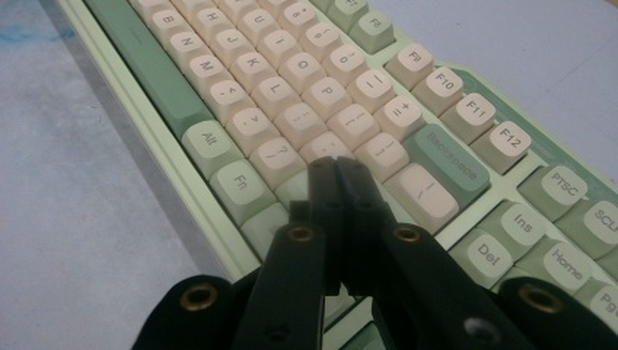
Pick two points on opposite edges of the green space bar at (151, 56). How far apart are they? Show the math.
Actual size ≈ 1.7 cm
Edges: (132, 70), (164, 49)
Size in the image = √((164 - 132)² + (70 - 49)²) = 38 px
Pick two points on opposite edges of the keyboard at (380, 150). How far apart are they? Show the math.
Actual size ≈ 21.1 cm
Edges: (130, 117), (606, 181)
Size in the image = √((606 - 130)² + (181 - 117)²) = 480 px
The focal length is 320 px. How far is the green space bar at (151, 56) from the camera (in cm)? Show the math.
Distance from the camera = focal length × actual size / size in the image = 320 × 1.7 / 38 = 14.3 cm
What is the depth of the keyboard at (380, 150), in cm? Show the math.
Distance from the camera = focal length × actual size / size in the image = 320 × 21.1 / 480 = 14.1 cm
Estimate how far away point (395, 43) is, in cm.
16.6
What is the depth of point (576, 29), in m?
0.249
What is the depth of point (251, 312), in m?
0.052
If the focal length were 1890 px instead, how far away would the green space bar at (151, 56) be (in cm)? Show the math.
Distance from the camera = focal length × actual size / size in the image = 1890 × 1.7 / 38 = 84.6 cm
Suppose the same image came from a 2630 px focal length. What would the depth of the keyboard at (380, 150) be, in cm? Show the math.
Distance from the camera = focal length × actual size / size in the image = 2630 × 21.1 / 480 = 115.6 cm
